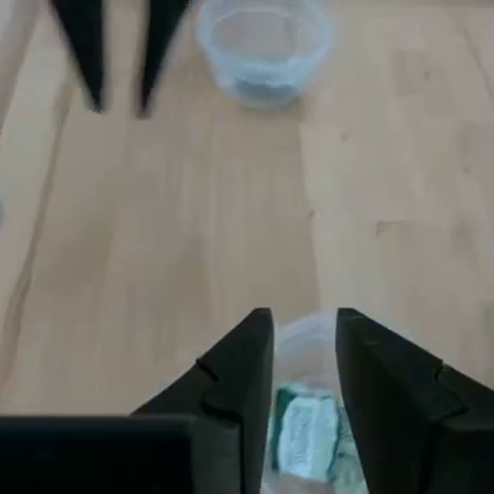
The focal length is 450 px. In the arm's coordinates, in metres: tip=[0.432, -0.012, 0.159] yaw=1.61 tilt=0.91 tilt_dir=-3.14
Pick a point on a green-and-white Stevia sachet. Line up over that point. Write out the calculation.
Green-and-white Stevia sachet: pixel (306, 410)
Spot straight below the gripper: (263, 437)
Offset right in the image ≈ 0.022 m
Offset up in the image ≈ 0.010 m
Image right, in the arm's axes = (cos(yaw), sin(yaw)) = (cos(1.61), sin(1.61)) = (-0.039, 0.999)
Image up, in the arm's axes = (-sin(yaw), cos(yaw)) = (-0.999, -0.039)
Move = offset right · image right + offset up · image up = 0.022 · (-0.039, 0.999) + 0.010 · (-0.999, -0.039) = (-0.011, 0.022) m
Goal = tip + move = (0.432, -0.012) + (-0.011, 0.022) = (0.421, 0.010) m
Distance to move = √((-0.011)² + 0.022²) = 0.025 m
Already lined up (within 0.02 m)? 0.025 ≥ 0.02, so no
